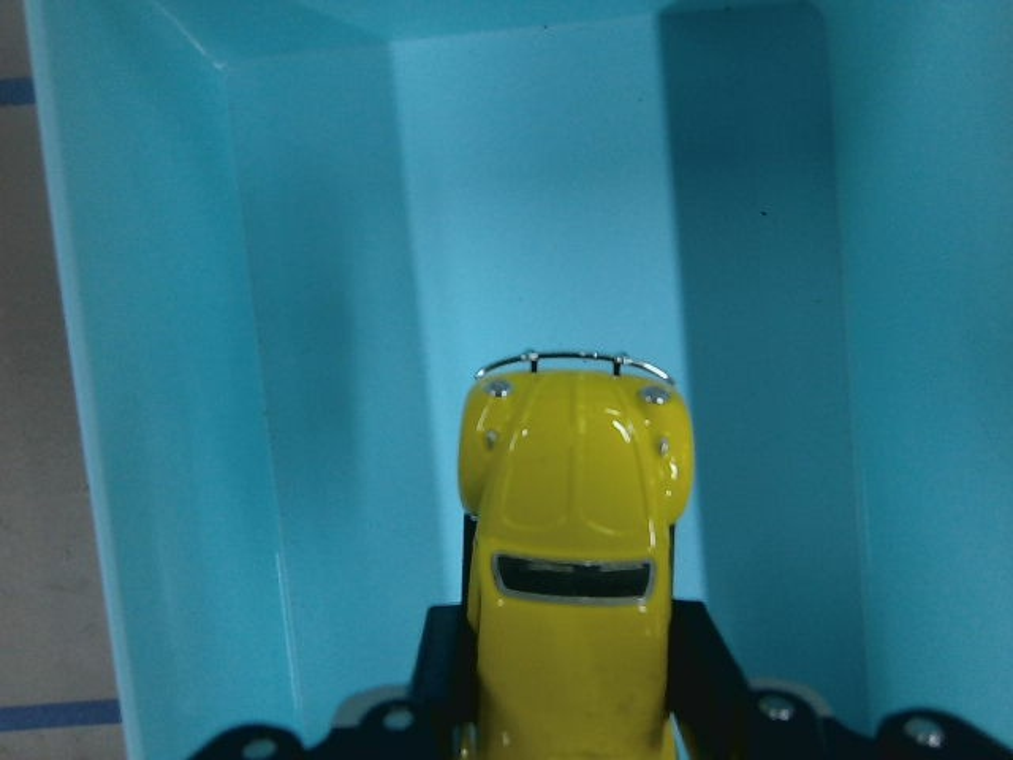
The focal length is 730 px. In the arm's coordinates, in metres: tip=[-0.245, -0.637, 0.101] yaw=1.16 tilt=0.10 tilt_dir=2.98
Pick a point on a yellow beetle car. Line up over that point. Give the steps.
Yellow beetle car: at (575, 455)
Going straight down, the gripper lands at: (565, 650)
Offset right in the image ~ 0.001 m
Offset up in the image ~ 0.045 m
Image right, in the arm's axes = (cos(yaw), sin(yaw)) = (cos(1.16), sin(1.16)) = (0.399, 0.917)
Image up, in the arm's axes = (-sin(yaw), cos(yaw)) = (-0.917, 0.399)
Move = offset right * image right + offset up * image up = 0.001 * (0.399, 0.917) + 0.045 * (-0.917, 0.399) = (-0.041, 0.019) m
Goal = tip + move = (-0.245, -0.637) + (-0.041, 0.019) = (-0.286, -0.618) m
Distance to move = sqrt((-0.041)**2 + 0.019**2) = 0.045 m
Lined up before moving (within 0.02 m)? 0.045 >= 0.02, so no
